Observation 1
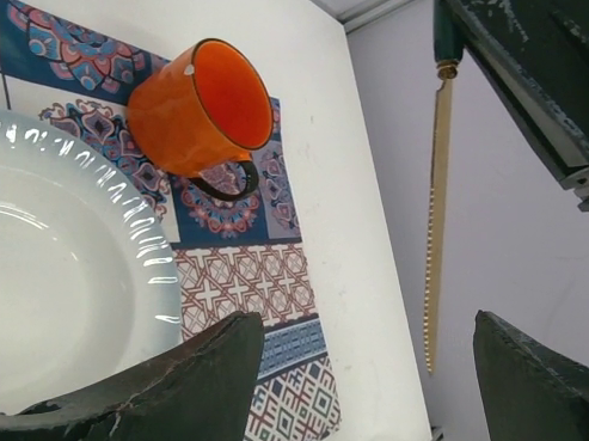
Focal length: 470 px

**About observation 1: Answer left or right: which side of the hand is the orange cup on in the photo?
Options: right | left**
left

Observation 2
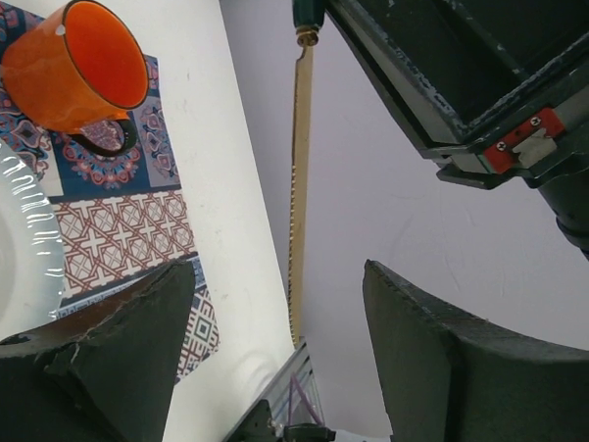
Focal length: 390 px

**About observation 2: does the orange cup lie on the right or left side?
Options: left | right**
left

